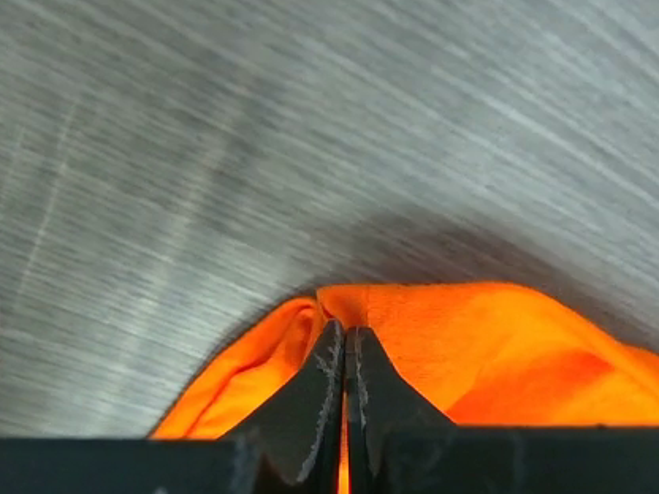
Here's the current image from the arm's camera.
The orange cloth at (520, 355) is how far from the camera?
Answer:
7.0 in
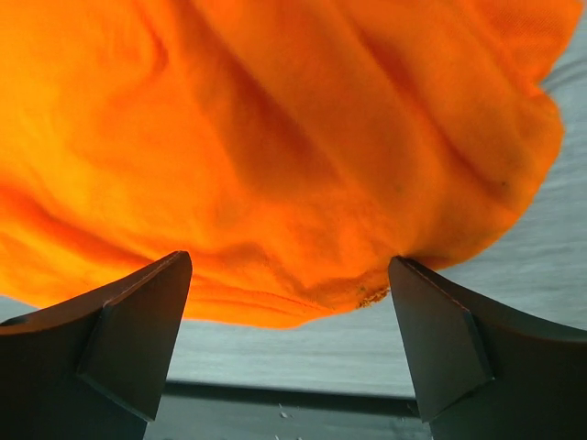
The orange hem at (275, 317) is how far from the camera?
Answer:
7.3 in
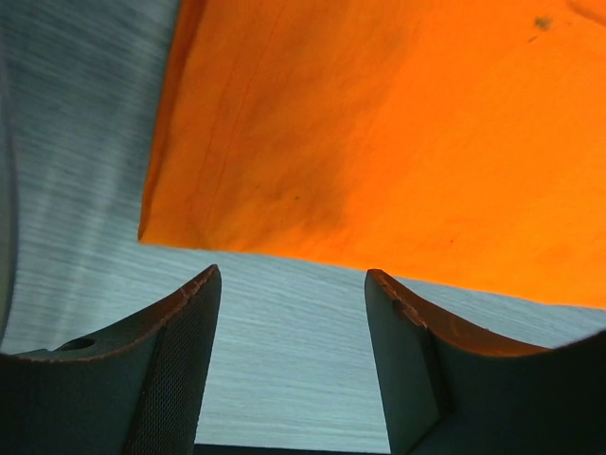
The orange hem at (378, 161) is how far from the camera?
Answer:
6.1 in
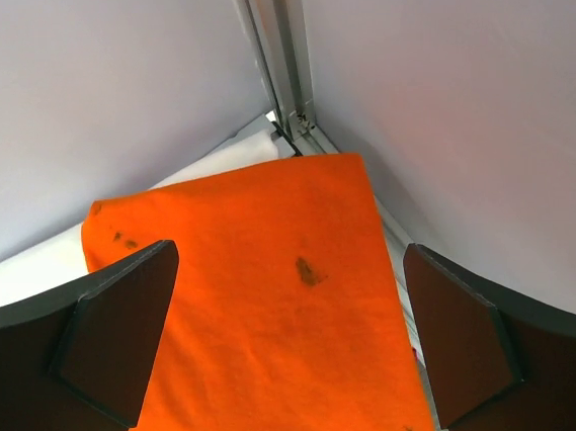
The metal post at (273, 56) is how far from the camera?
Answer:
10.7 in
